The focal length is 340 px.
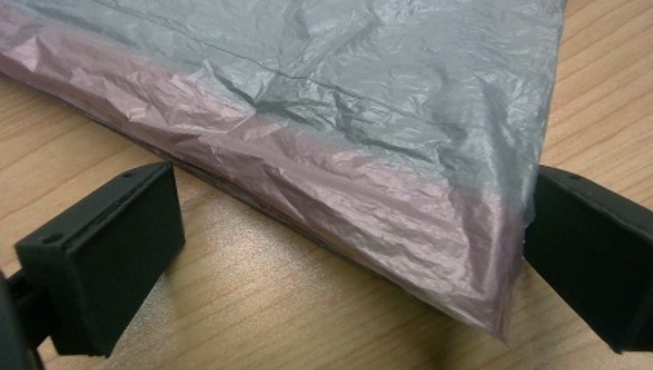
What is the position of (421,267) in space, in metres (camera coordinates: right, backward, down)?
(0.020, -0.070, 0.017)

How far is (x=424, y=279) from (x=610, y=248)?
3.4 centimetres

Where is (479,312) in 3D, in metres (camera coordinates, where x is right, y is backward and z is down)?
(0.031, -0.068, 0.026)

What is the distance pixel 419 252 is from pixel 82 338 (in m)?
0.07

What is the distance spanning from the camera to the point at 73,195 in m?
0.10

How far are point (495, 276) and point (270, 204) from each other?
5.2 centimetres

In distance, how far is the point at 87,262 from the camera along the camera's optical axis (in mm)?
55

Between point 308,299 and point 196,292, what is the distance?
3.1 centimetres

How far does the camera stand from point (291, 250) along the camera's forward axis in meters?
0.10

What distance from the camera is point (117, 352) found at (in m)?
0.09

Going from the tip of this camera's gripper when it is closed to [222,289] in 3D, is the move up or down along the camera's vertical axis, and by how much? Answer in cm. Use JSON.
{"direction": "down", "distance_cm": 3.4}

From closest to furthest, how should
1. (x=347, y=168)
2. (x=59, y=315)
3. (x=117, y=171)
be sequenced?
1. (x=59, y=315)
2. (x=347, y=168)
3. (x=117, y=171)

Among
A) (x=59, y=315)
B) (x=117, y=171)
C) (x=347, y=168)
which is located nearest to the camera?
(x=59, y=315)

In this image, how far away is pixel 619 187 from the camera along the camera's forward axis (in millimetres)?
104

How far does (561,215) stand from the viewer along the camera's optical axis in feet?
0.24

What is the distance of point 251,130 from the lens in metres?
0.08

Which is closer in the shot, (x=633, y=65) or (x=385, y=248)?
(x=385, y=248)

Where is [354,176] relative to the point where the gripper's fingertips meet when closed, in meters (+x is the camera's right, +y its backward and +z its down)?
(0.002, 0.029, 0.003)

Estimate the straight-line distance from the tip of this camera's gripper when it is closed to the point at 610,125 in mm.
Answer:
93

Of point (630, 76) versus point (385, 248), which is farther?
point (630, 76)

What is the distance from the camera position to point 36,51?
3.52 inches

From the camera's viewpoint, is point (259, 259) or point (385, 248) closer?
point (385, 248)

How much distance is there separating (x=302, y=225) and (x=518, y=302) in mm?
66

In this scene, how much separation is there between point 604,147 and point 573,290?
0.07 m

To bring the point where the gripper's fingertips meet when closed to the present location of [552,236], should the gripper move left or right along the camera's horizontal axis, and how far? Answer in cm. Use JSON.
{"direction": "right", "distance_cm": 4.6}

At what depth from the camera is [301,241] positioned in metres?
0.10

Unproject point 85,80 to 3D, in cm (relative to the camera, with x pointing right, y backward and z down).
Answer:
(-6.3, -8.7, -2.7)
